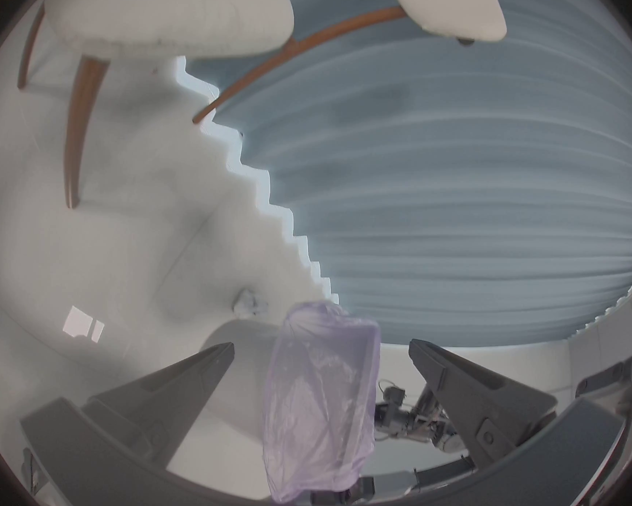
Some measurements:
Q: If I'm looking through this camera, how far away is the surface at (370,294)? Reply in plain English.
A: 1.178 m, roughly.
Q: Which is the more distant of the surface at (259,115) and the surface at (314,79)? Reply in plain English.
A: Farther: the surface at (259,115)
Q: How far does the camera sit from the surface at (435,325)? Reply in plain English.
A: The camera is 1.262 m from the surface at (435,325).
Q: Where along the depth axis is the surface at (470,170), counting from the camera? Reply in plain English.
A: It's about 0.435 m away.
